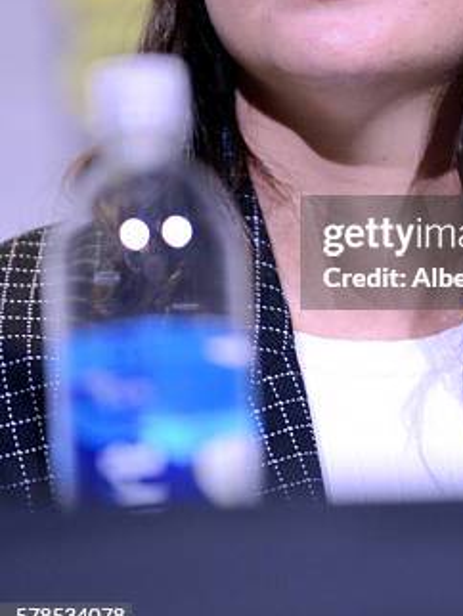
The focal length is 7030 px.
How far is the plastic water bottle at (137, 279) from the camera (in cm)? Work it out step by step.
Edges: (137, 55), (158, 505)
Real size ~ 16.5 cm
Apparent size = sqrt((158 - 137)**2 + (505 - 55)**2) = 450 px
Distance from the camera = focal length * real size / apparent size = 7030 * 16.5 / 450 = 257.8 cm
